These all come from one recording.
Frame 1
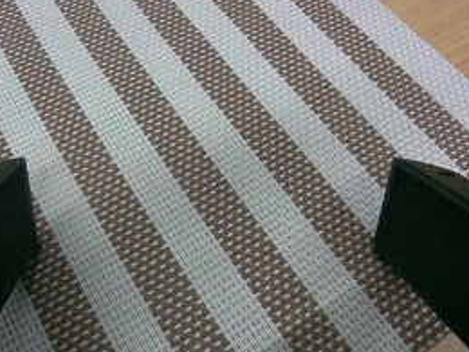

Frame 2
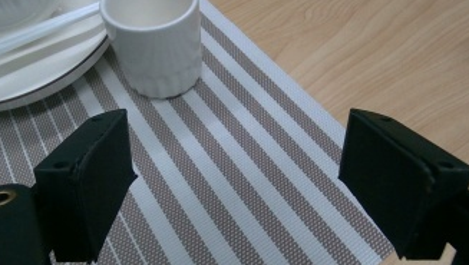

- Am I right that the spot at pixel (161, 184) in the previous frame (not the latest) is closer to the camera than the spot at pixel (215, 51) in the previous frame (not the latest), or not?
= Yep.
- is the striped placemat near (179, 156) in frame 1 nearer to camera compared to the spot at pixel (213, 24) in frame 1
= Yep.
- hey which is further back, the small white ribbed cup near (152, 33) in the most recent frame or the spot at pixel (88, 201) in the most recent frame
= small white ribbed cup near (152, 33) in the most recent frame
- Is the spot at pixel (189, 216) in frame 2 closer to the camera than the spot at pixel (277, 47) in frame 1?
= Nope.
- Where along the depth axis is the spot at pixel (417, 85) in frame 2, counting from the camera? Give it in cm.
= 25.6
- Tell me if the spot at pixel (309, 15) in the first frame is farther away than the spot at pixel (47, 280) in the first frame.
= Yep.
